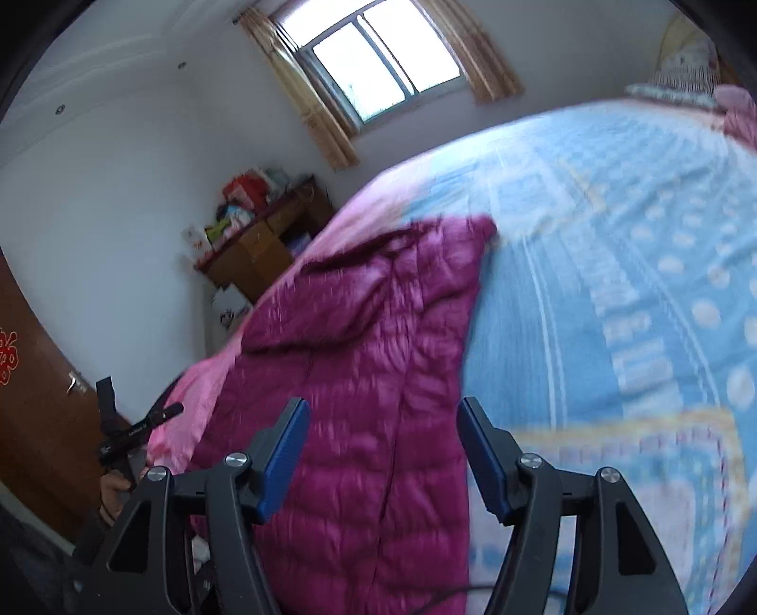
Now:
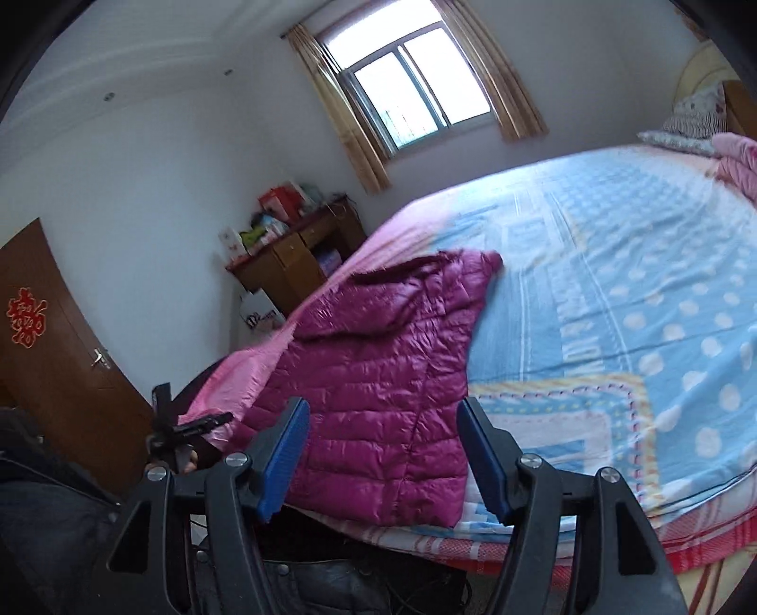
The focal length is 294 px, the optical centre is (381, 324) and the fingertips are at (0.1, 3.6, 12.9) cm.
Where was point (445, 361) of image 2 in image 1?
[426, 389]
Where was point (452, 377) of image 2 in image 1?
[439, 420]
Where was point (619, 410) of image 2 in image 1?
[706, 478]
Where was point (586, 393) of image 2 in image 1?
[661, 451]
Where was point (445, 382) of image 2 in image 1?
[428, 430]
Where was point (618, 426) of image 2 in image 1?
[705, 504]
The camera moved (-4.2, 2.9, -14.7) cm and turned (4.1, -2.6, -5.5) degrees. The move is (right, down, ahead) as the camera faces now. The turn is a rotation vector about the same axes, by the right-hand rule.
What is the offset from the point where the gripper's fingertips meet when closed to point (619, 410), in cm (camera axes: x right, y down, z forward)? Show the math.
Match in image 1: (706, 478)
Lens distortion: too large to triangulate
Estimated depth ≈ 20.1 cm
Right of the camera ≈ 22.7 cm
Down from the camera ≈ 8.3 cm
From the fingertips = (right, down, depth) − fingertips = (22.7, 8.3, 20.1) − (0.1, 3.6, 12.9) = (22.6, 4.7, 7.2) cm
Is that point where the fingertips would close? no
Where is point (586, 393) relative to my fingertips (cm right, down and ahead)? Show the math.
Match in image 1: (661, 451)
Lens distortion: too large to triangulate
Estimated depth ≈ 23.9 cm
Right of the camera ≈ 21.0 cm
Down from the camera ≈ 7.1 cm
From the fingertips = (right, down, depth) − fingertips = (21.0, 7.1, 23.9) − (0.1, 3.6, 12.9) = (20.9, 3.5, 11.0) cm
Is that point where the fingertips would close? no
